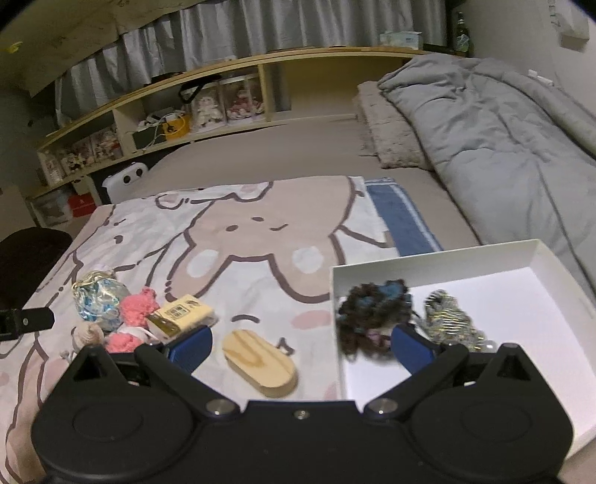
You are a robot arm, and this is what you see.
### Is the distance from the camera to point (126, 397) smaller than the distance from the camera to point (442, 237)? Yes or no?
Yes

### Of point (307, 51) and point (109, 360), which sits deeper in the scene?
point (307, 51)

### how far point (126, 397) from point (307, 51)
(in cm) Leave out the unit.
110.6

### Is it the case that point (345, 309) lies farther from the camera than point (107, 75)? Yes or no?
No

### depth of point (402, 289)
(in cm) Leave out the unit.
25.9

